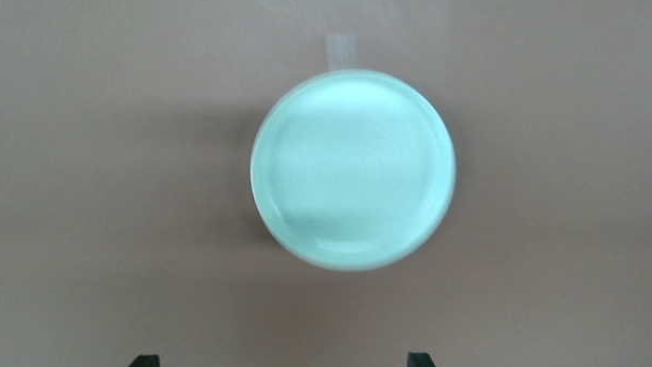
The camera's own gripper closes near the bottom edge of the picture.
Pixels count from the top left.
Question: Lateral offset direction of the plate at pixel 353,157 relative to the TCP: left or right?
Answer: Right!

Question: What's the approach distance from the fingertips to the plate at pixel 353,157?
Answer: Approximately 24.1 cm.

